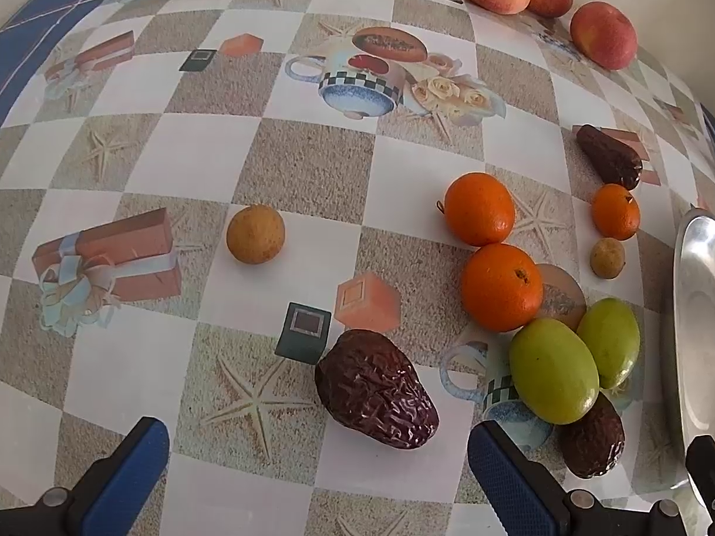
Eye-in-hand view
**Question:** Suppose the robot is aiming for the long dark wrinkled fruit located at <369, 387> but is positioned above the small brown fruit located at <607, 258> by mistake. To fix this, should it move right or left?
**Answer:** Left

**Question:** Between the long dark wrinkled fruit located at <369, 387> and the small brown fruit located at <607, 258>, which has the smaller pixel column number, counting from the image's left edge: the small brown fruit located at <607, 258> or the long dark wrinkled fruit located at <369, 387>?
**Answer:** The long dark wrinkled fruit

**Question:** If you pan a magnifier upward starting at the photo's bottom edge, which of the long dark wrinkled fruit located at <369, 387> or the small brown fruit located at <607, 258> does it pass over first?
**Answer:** The long dark wrinkled fruit

